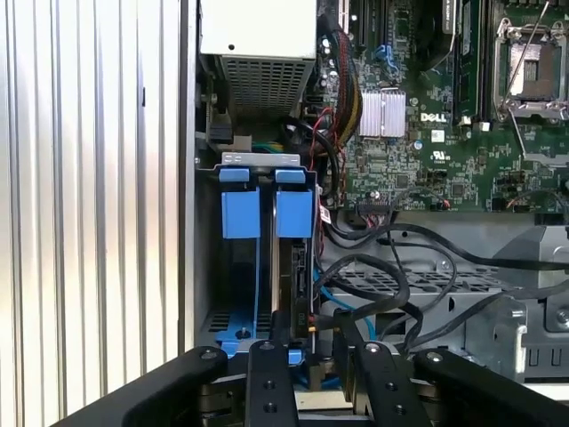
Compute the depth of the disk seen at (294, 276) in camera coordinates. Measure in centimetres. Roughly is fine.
21 centimetres from the camera.
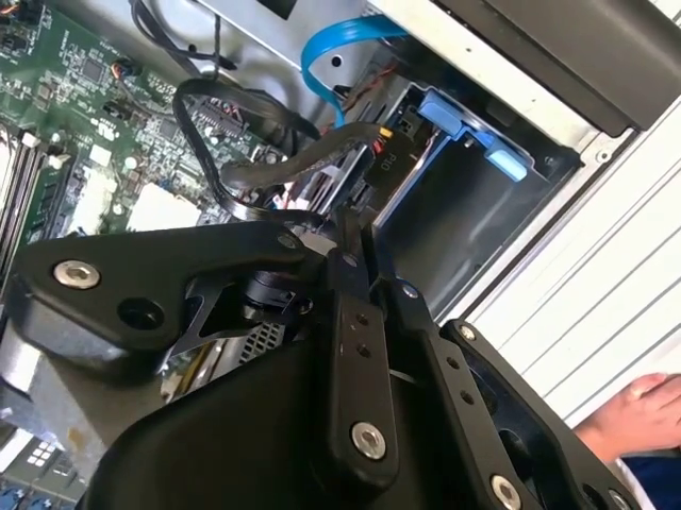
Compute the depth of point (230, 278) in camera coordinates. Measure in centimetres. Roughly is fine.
10 centimetres from the camera.
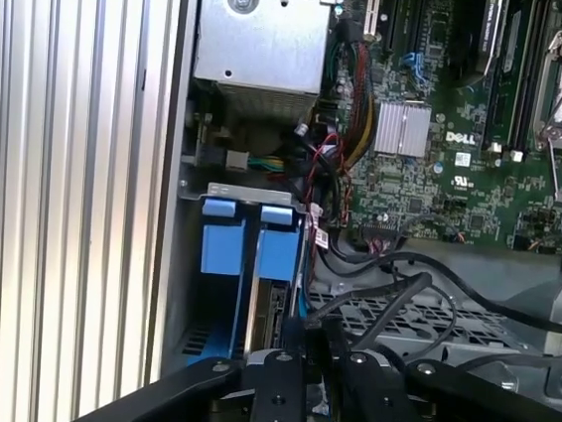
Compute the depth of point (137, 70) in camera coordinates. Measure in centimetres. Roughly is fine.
35 centimetres from the camera.
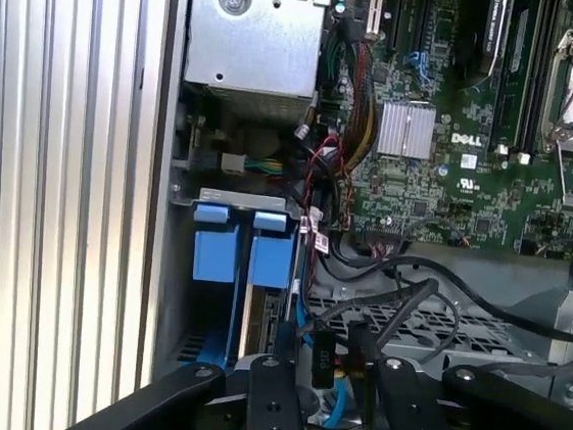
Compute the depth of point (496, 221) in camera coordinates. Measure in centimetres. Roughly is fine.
35 centimetres from the camera.
